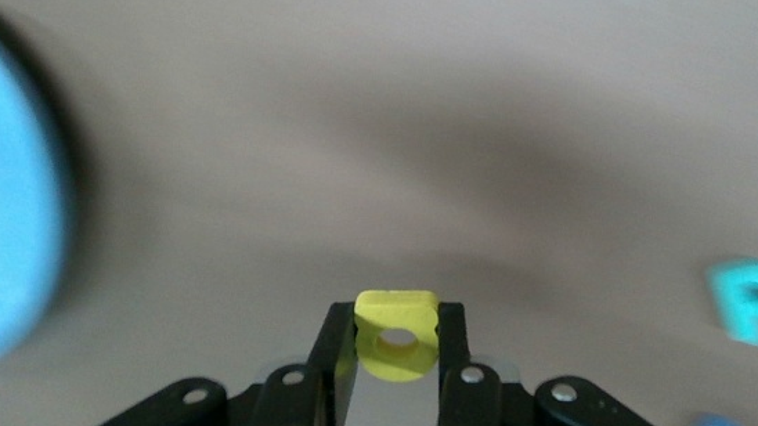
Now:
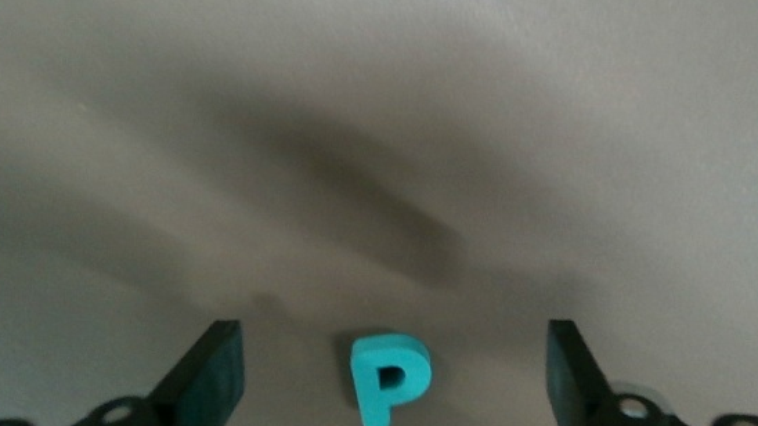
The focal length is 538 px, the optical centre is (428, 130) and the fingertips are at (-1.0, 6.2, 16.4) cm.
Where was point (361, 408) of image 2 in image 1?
[732, 324]
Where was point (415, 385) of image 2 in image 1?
out of view
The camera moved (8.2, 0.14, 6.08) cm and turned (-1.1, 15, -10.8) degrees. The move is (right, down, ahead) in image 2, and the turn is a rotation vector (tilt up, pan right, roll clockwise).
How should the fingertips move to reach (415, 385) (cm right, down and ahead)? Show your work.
Same point in image 1: out of view, so can't triangulate
Estimated depth ~ 17.6 cm
Right of the camera = (x - centre x) * depth / focal length = (415 - 428) * 17.6 / 538 = -0.4 cm
Down from the camera = (y - centre y) * depth / focal length = (385 - 130) * 17.6 / 538 = 8.3 cm
Offset = (right, down, depth) - fingertips = (-0.4, 8.3, 17.6) - (-1.0, 6.2, 16.4) = (0.6, 2.1, 1.2) cm
Between the fingers? no
